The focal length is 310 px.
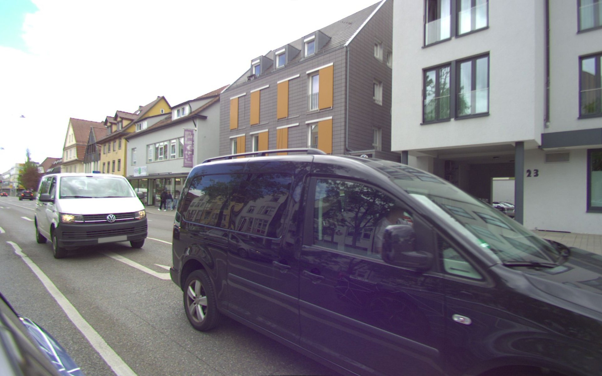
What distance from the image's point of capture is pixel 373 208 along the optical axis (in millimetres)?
2465

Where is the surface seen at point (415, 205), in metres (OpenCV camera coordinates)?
(0.71, 0.11, 1.87)

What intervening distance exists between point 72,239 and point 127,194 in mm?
1882

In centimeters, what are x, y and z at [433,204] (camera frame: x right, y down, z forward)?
(78, 10, 179)

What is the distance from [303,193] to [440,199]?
973 millimetres

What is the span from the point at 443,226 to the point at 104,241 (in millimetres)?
6895

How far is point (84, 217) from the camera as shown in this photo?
22.2ft

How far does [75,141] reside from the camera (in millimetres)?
56135

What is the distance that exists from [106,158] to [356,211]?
50770 millimetres

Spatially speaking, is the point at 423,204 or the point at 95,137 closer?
the point at 423,204

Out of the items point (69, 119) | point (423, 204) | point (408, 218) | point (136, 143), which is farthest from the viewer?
point (69, 119)

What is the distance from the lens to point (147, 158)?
34.5 m

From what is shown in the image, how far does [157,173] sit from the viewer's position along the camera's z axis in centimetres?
3207

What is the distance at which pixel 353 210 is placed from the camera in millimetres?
2448

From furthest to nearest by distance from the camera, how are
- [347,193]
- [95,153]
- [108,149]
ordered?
[95,153] > [108,149] > [347,193]

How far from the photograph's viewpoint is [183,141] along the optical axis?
86.3 feet

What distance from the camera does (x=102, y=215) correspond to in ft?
22.7

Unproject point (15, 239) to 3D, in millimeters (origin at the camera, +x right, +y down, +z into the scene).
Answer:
(-8734, 1586, 9738)

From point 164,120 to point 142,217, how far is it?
2794 cm

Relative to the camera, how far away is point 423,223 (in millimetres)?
2955

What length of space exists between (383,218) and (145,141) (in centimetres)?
3664

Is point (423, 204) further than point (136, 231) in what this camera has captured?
No

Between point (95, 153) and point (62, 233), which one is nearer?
point (62, 233)
